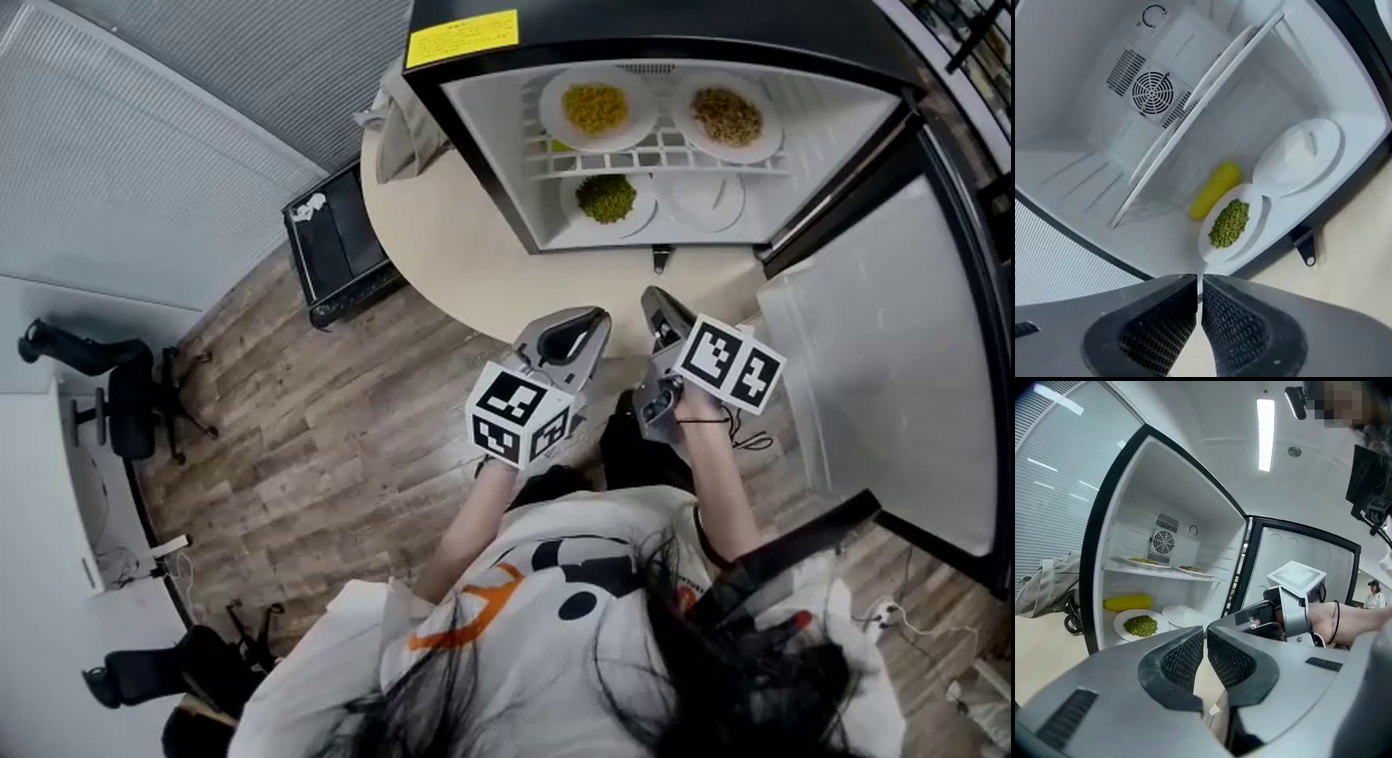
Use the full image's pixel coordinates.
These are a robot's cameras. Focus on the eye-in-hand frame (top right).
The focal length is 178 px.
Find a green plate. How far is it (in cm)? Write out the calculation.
Pixel: (1228, 224)
Edge pixels: (1204, 259), (1256, 189)
Size in pixels = √((1256 − 1204)² + (259 − 189)²) = 87 px
True size ≈ 14.8 cm
Distance from the camera = focal length × true size ÷ size in pixels = 178 × 14.8 ÷ 87 = 30.3 cm
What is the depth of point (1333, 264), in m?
0.176
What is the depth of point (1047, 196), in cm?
21.5
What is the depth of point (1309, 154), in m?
0.217
